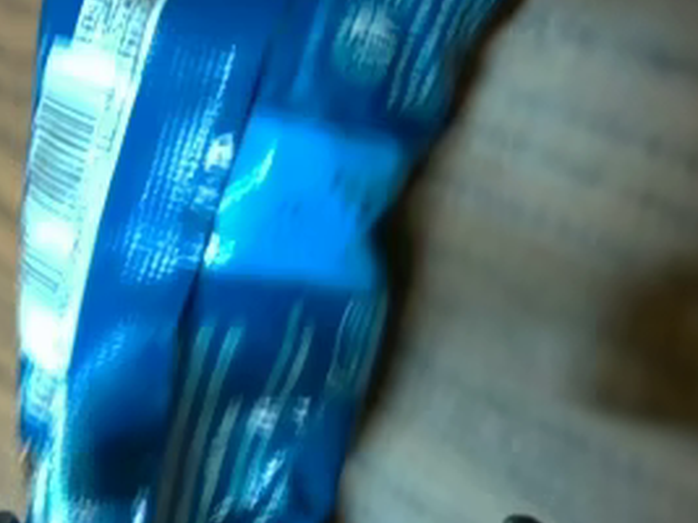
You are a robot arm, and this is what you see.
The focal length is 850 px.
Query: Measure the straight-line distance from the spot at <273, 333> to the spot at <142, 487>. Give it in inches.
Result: The distance separating the spot at <273, 333> and the spot at <142, 487> is roughly 1.0 inches.
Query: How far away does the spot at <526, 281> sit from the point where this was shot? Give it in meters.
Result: The spot at <526, 281> appears at a camera distance of 0.112 meters.
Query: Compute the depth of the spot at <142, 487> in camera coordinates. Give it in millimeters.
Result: The distance from the camera to the spot at <142, 487> is 99 millimeters.
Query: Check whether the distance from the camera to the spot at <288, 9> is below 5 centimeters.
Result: Nope.
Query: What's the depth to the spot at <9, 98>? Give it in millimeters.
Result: From the lens, the spot at <9, 98> is about 132 millimeters away.
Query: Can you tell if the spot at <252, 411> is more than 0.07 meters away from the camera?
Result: Yep.
